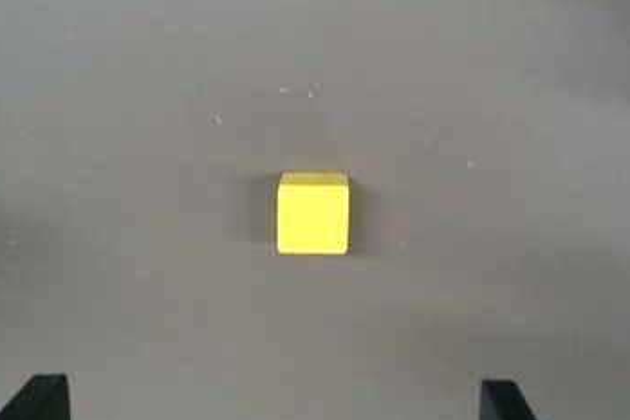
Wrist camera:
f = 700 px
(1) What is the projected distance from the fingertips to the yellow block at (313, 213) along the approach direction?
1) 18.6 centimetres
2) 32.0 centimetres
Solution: 2
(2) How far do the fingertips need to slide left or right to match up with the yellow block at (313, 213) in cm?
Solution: Right: 0.4 centimetres.
